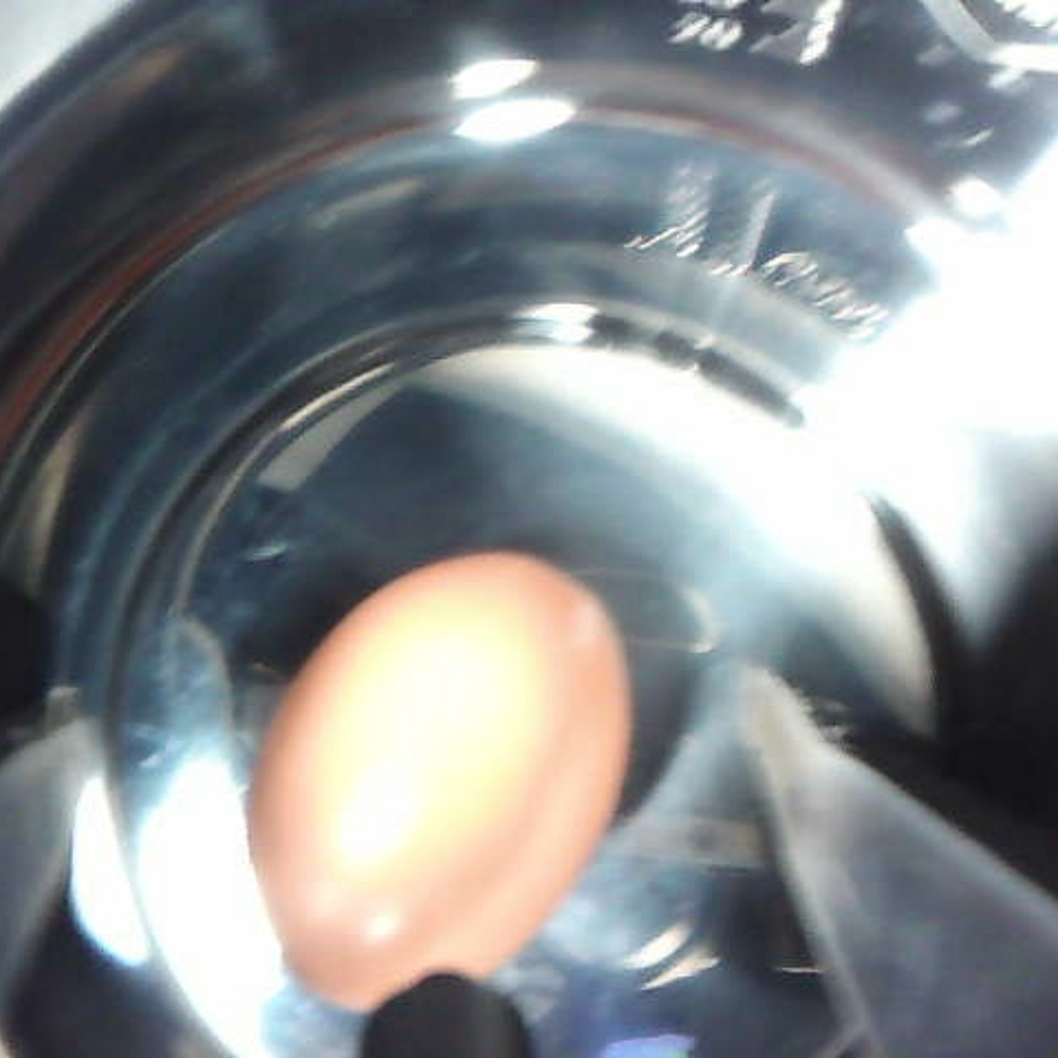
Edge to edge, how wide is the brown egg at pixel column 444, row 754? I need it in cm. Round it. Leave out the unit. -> 4
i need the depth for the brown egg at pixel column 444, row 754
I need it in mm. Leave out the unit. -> 108
